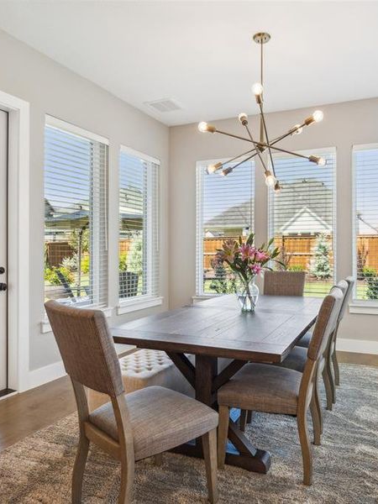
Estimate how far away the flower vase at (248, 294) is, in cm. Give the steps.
Opposite edges: (252, 277), (252, 311)
Physical size ≈ 26.0 cm
Size in the image = 311 - 277 = 34 px
Focal length ≈ 380 px
Distance = focal length · physical size / size in the image = 380 · 26.0 / 34 = 290.6 cm
